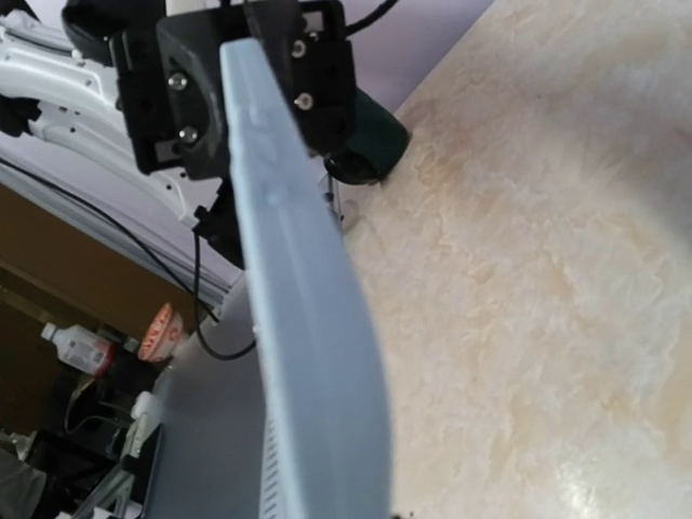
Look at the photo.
**Does the gap between the lens and the surface at column 397, row 175 exceed 0.84 m?
A: Yes B: No**
B

**Which of the surface at column 628, row 143 and the surface at column 183, row 162 is at the greater distance from the camera?
A: the surface at column 183, row 162 B: the surface at column 628, row 143**
B

**What's the distance from my viewpoint to the surface at column 667, row 28?
A: 0.979 m B: 0.574 m C: 0.336 m**
C

**Tell me the distance from the camera to the surface at column 72, row 92.
A: 0.379 m B: 0.181 m C: 0.087 m D: 0.793 m**
A

